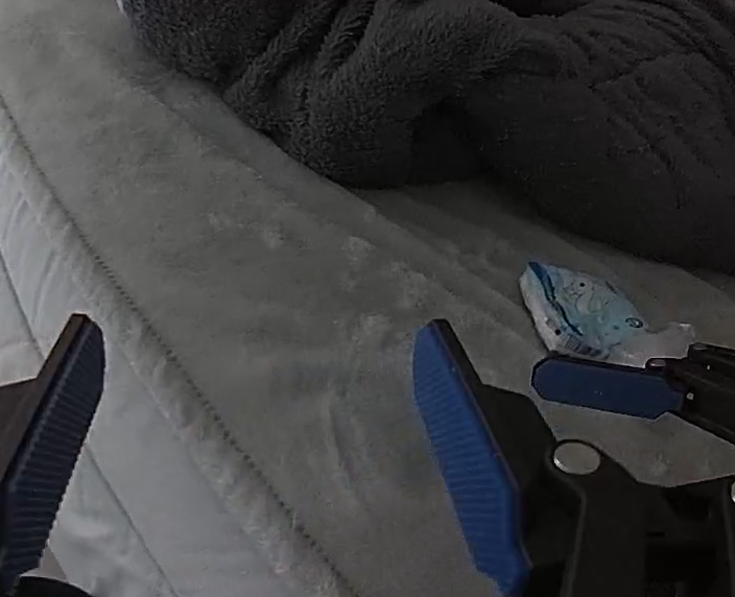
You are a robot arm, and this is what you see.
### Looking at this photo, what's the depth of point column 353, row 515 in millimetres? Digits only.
229

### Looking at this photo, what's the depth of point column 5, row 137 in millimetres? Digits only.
326

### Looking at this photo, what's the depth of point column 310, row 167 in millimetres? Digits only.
360

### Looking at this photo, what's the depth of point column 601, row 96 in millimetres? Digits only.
442

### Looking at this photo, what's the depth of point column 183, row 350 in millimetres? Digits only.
258

